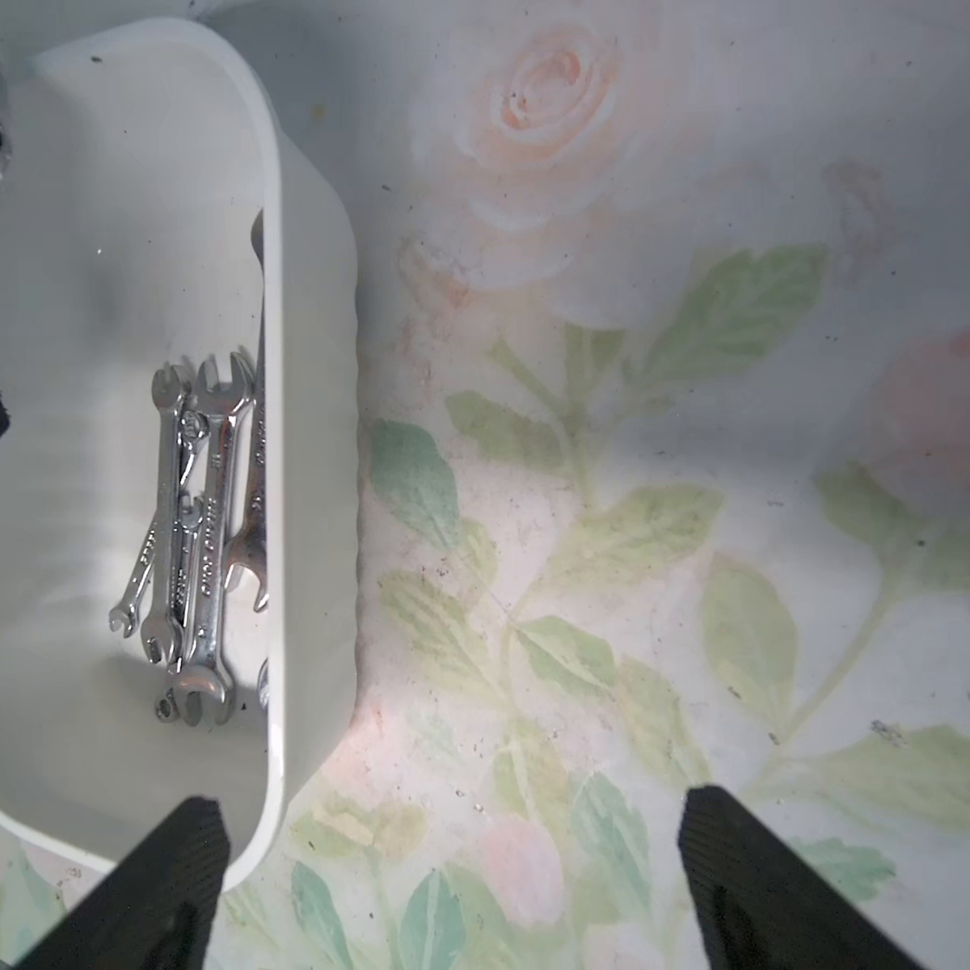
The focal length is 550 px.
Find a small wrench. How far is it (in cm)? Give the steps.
Location: (217, 398)
Edges: (199, 719), (220, 383)
Span in pixels = sqrt((220 - 199)**2 + (719 - 383)**2) = 337 px
Actual span ~ 13.7 cm
Depth = focal length * actual span / span in pixels = 550 * 13.7 / 337 = 22.4 cm
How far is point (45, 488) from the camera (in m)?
0.242
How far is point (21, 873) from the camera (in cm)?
30.8
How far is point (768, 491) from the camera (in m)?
0.164
